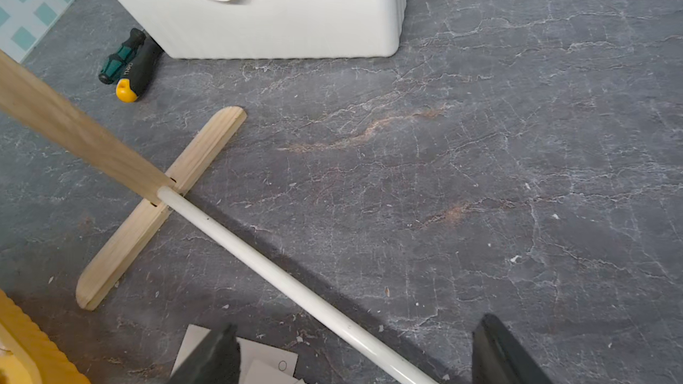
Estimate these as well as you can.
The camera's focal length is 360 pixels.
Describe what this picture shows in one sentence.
A gripper is over a dark, marbled grey surface with a wooden stand, a long white rod, two screwdriver-like tools, a white container, part of a yellow object and some small pale flat pieces.
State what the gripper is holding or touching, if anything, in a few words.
Nothing, as far as visible.
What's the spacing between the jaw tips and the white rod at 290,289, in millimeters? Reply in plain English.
Straight-line range from the fingertips to the white rod at 290,289: 201mm.
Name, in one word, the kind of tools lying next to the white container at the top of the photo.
Screwdrivers
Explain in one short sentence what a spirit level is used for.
A spirit level is used to check whether a surface is perfectly horizontal or vertical.
